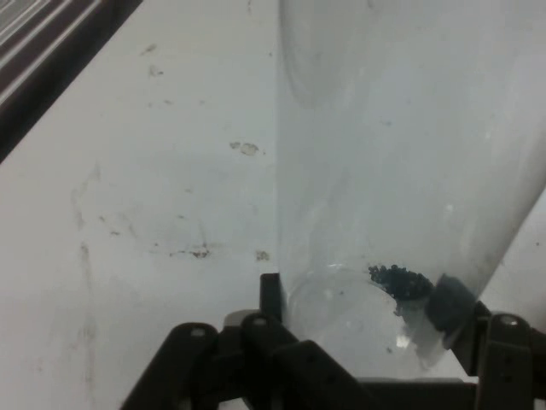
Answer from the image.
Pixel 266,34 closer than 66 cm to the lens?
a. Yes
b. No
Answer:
a
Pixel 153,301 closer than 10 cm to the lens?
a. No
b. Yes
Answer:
a
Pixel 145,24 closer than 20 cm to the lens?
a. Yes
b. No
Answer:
b
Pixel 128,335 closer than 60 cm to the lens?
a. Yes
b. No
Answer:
a
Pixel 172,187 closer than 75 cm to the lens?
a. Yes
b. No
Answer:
a
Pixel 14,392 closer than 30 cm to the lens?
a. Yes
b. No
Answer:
a
